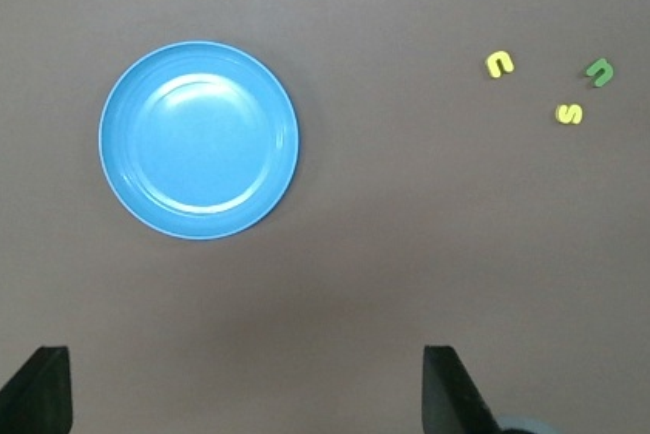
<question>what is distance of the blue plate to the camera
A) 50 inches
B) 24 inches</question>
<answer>B)</answer>
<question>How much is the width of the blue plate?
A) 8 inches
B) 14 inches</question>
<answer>A)</answer>
